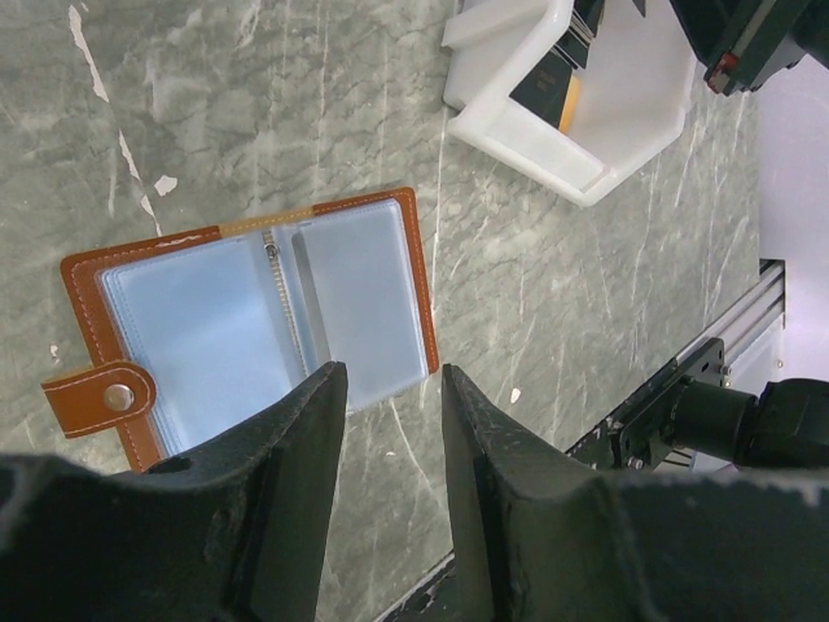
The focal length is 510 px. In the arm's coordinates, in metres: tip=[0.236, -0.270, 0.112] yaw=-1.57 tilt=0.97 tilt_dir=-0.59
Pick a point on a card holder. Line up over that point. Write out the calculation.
Card holder: at (248, 318)
Going straight down, the gripper lands at: (284, 337)
Offset right in the picture ≈ -0.016 m
Offset up in the picture ≈ 0.010 m
Picture right, in the arm's axes = (cos(yaw), sin(yaw)) = (cos(-1.57), sin(-1.57)) = (0.001, -1.000)
Picture up, in the arm's axes = (-sin(yaw), cos(yaw)) = (1.000, 0.001)
Move = offset right * picture right + offset up * picture up = -0.016 * (0.001, -1.000) + 0.010 * (1.000, 0.001) = (0.010, 0.016) m
Target = tip + move = (0.236, -0.270) + (0.010, 0.016) = (0.246, -0.254) m
Distance to move = sqrt(0.010^2 + 0.016^2) = 0.019 m
Lined up before the move (within 0.02 m)? 0.019 < 0.02, so yes
